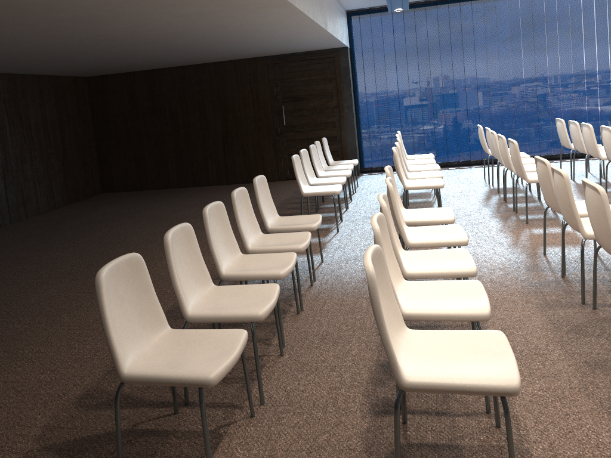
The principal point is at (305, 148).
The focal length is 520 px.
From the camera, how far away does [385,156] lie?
33.2 ft

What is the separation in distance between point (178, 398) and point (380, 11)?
328 inches

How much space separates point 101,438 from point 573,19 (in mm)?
9541

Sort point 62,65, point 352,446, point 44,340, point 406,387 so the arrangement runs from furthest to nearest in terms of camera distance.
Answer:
point 62,65
point 44,340
point 352,446
point 406,387

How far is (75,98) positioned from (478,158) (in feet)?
26.1

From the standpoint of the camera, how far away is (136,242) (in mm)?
6442

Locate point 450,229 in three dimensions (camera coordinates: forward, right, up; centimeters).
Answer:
(393, 109, -61)

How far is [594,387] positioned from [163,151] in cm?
930

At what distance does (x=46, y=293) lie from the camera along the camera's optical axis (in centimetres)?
483

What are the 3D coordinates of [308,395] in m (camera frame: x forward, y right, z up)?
(2.74, 0.02, -1.29)

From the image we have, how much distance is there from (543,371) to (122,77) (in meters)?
9.77

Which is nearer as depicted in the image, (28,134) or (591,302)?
(591,302)

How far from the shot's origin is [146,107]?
10.7 metres

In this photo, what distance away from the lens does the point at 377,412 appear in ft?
8.30

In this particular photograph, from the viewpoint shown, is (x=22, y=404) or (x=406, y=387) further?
(x=22, y=404)

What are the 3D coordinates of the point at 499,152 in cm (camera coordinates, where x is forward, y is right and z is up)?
(675, 250, -6)

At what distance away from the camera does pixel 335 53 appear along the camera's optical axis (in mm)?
9856

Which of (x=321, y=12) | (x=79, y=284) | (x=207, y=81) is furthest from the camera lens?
(x=207, y=81)

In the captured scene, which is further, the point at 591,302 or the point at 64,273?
the point at 64,273

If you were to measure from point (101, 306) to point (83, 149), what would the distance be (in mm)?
9130

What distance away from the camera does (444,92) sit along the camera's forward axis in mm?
9769

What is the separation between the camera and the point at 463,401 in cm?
255

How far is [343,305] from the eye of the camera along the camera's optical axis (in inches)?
152
